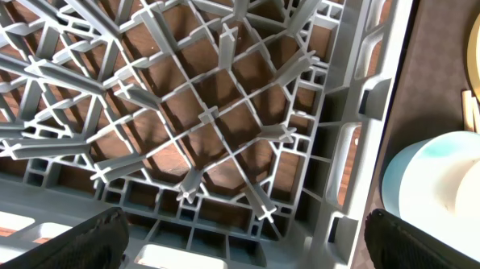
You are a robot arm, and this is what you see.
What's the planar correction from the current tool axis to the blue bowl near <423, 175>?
14.6 cm to the right; 5.3 cm down
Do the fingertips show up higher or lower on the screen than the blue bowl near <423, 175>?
lower
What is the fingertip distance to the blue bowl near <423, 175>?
18.7 cm
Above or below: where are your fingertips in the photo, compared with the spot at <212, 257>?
above
